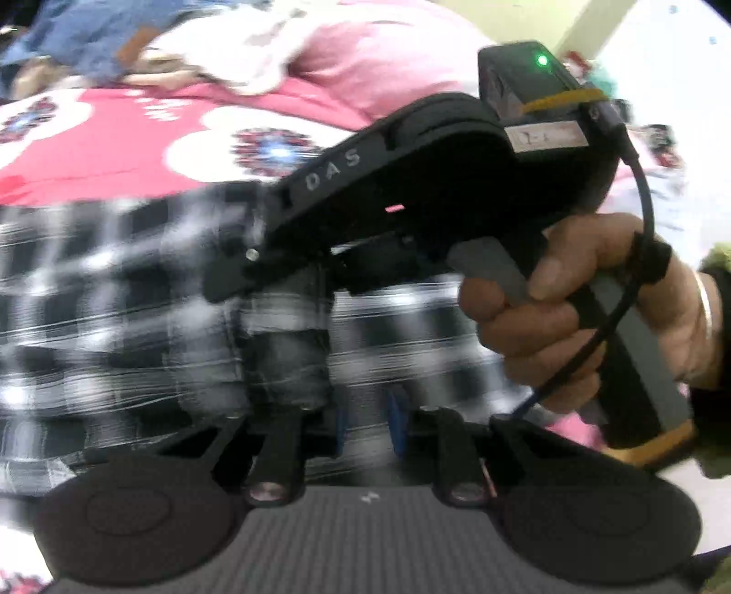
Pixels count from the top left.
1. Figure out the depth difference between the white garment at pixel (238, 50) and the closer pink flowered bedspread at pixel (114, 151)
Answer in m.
The front-to-back separation from the pink flowered bedspread at pixel (114, 151) back to the white garment at pixel (238, 50) is 0.075 metres.
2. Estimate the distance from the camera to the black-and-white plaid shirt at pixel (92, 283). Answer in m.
From the look of it, the black-and-white plaid shirt at pixel (92, 283) is 0.180 metres from the camera.
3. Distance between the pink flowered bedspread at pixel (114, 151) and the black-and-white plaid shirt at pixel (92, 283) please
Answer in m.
Taking depth into account, the pink flowered bedspread at pixel (114, 151) and the black-and-white plaid shirt at pixel (92, 283) are 0.204 metres apart.
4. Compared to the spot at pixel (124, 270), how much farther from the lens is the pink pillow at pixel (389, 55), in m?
The camera's distance to the pink pillow at pixel (389, 55) is greater than its distance to the spot at pixel (124, 270) by 0.210 metres.
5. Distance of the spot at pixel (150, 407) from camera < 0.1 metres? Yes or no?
no
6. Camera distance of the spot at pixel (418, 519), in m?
In this image, the depth of the spot at pixel (418, 519) is roughly 0.054 metres.
